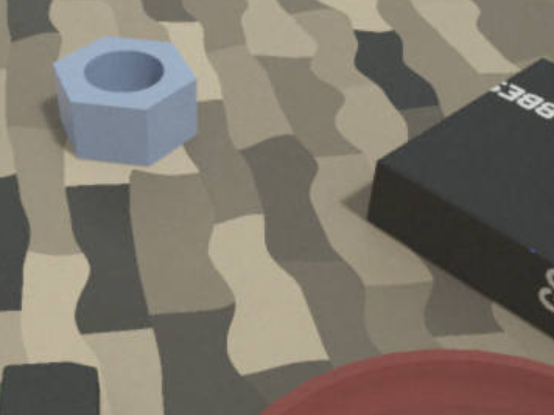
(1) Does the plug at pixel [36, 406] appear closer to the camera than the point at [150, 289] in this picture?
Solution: Yes
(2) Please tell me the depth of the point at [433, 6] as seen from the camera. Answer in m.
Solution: It's roughly 0.352 meters from the lens.
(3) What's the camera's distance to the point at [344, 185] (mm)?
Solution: Close to 262 millimeters.
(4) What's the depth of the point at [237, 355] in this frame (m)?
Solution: Estimated at 0.208 meters.
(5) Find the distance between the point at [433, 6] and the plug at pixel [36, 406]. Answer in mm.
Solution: ~239 millimeters
